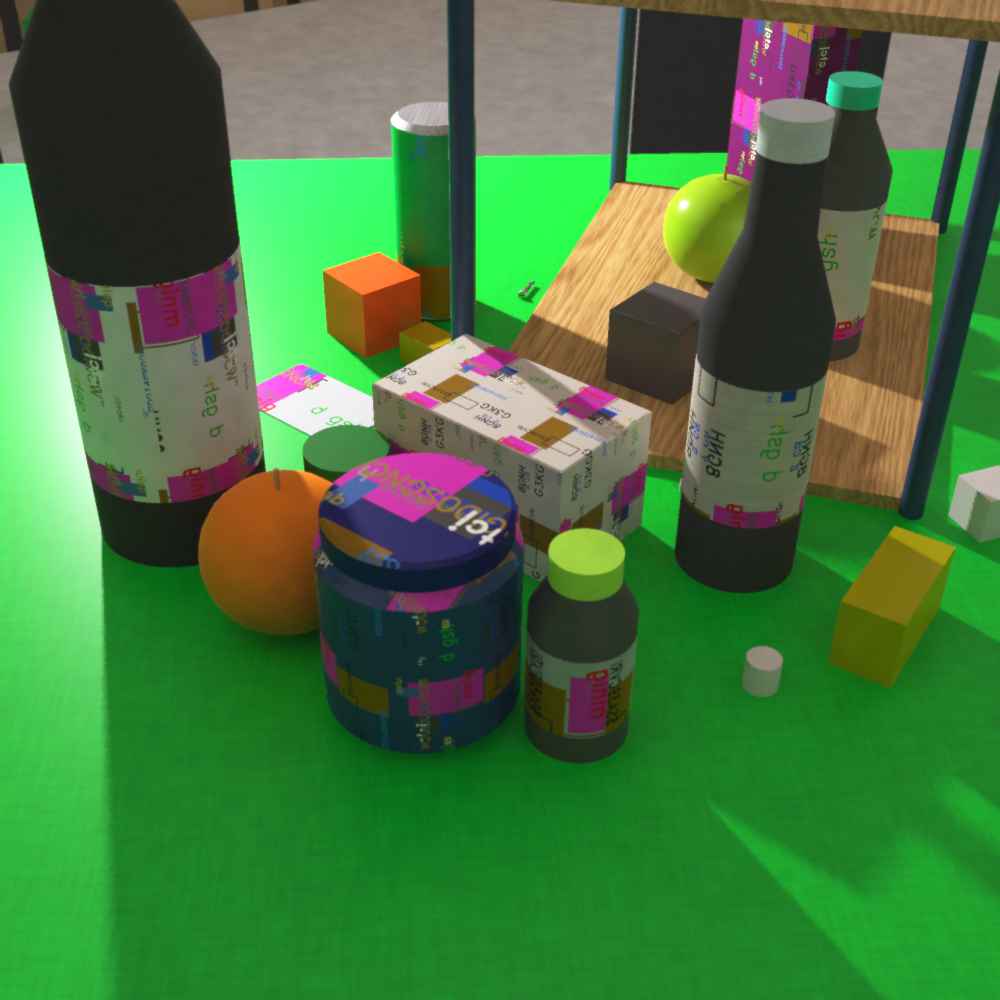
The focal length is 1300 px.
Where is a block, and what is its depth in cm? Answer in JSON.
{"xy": [654, 342], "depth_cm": 75.8}
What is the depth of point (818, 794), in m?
0.54
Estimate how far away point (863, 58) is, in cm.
251.7
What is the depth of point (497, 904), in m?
0.49
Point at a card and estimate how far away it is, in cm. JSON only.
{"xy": [313, 401], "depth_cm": 78.6}
